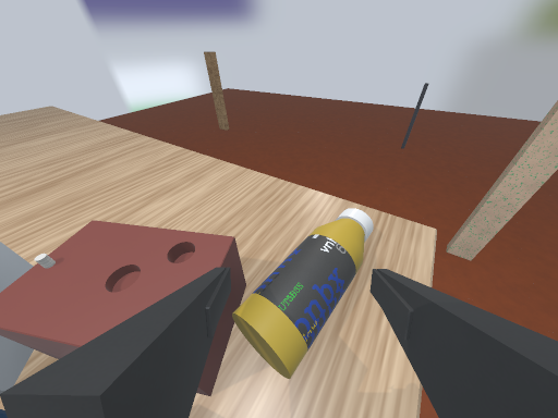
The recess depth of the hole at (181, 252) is 0.010 m.
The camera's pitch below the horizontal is 40°.
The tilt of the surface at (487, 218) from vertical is 0°.
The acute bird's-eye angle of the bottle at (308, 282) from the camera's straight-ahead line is 42°.
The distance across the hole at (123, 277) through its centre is 0.016 m.
